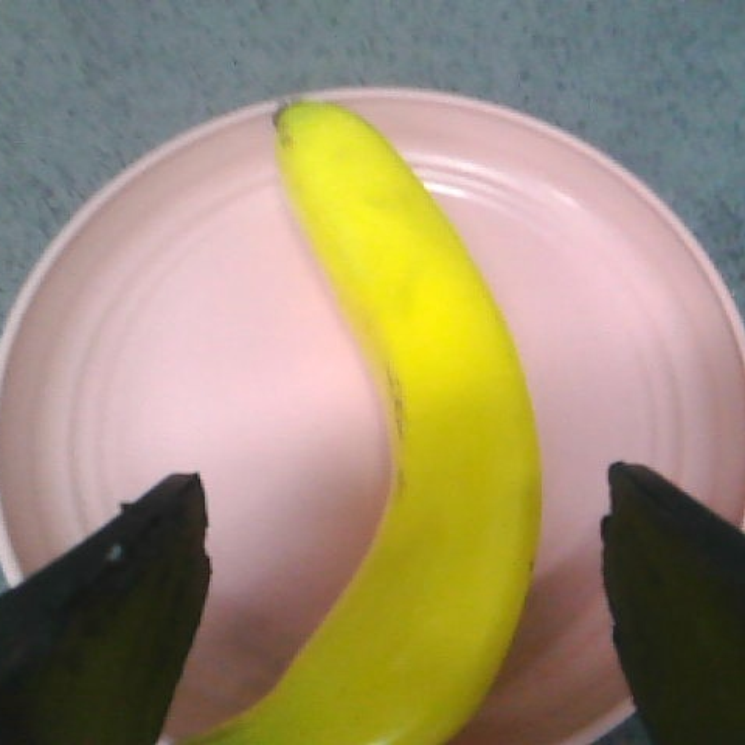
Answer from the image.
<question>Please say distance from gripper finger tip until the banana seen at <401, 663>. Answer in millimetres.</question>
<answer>approximately 48 mm</answer>
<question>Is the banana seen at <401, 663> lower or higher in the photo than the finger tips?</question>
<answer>lower</answer>
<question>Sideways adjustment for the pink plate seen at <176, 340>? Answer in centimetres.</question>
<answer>left by 6.4 cm</answer>
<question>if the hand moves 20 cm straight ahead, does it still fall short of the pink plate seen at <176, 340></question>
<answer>nope</answer>
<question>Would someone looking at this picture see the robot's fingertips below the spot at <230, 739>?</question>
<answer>nope</answer>
